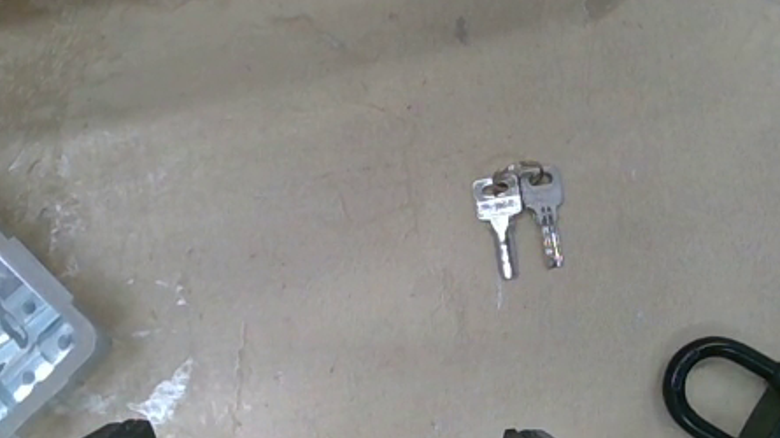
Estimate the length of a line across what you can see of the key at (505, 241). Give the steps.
Real size ≈ 4.1 cm
Endpoints: (494, 177), (512, 277)
Size in the image = √((512 − 494)² + (277 − 177)²) = 102 px
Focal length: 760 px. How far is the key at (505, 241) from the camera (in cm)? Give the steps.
Depth = focal length × real size ÷ size in the image = 760 × 4.1 ÷ 102 = 30.5 cm
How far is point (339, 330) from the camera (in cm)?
30.2
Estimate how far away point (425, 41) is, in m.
0.309
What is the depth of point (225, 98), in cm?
30.7
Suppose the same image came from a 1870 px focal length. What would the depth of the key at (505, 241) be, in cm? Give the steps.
Depth = focal length × real size ÷ size in the image = 1870 × 4.1 ÷ 102 = 75.2 cm
